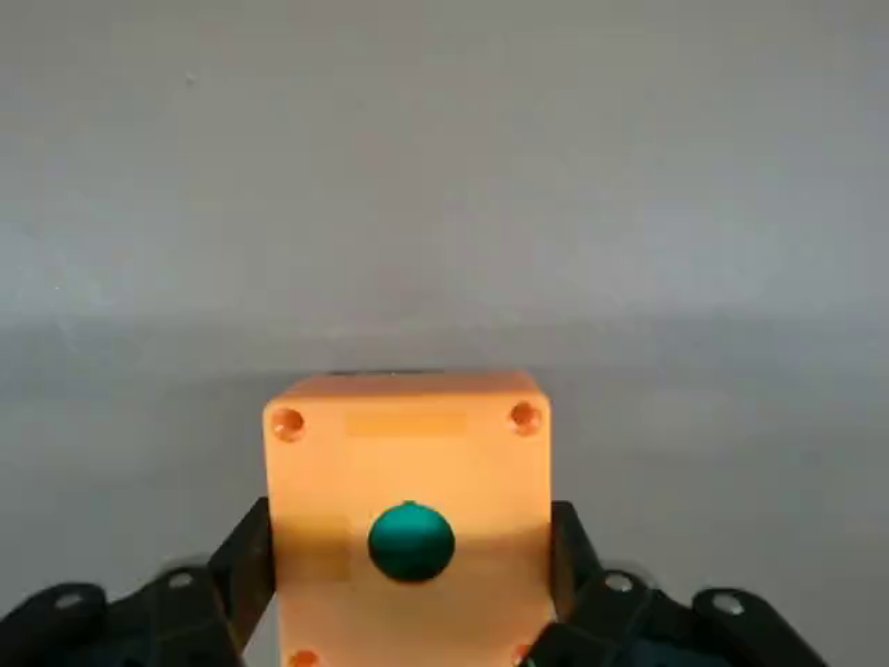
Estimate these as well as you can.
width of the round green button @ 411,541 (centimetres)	2.2
